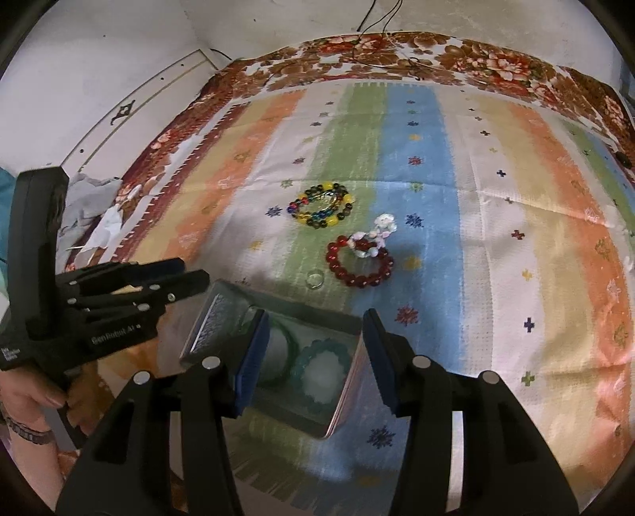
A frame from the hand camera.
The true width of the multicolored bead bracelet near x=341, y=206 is 3.1 in.
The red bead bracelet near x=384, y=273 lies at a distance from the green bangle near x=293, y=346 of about 4.7 in.
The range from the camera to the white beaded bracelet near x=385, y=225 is 11.0 in.
